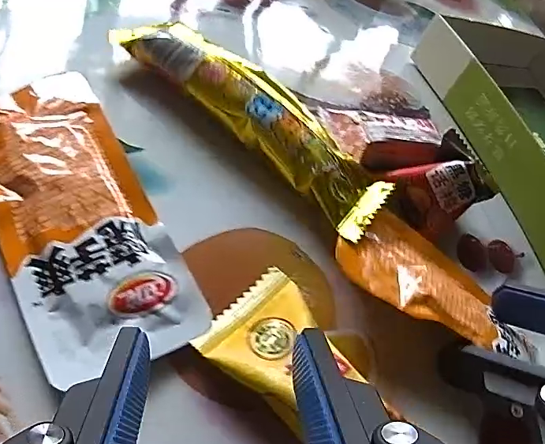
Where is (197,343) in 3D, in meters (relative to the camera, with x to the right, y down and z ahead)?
(-0.022, 0.036, 0.142)

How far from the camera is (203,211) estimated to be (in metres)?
0.175

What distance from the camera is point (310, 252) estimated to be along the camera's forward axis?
0.181 meters

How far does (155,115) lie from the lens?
0.628ft

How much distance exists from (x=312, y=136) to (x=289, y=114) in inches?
0.48

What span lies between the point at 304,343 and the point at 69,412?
57 millimetres

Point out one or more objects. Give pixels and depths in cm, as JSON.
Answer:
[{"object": "long yellow packet", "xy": [244, 108], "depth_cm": 18.4}, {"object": "small yellow snack packet", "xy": [268, 337], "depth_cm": 14.5}]

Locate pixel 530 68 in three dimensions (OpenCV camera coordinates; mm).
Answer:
(214, -123, 343)

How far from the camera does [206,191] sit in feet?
0.588

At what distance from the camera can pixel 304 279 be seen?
173 millimetres

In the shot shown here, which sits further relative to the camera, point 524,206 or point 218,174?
point 524,206

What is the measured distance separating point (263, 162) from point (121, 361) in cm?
11.5

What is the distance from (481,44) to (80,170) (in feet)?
0.896

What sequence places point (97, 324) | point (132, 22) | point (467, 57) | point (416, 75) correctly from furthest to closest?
point (416, 75)
point (467, 57)
point (132, 22)
point (97, 324)

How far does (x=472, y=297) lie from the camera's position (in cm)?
18.4

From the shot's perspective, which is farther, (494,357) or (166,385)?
(494,357)

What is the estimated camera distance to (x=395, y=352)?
171 millimetres

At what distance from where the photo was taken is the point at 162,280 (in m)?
0.147
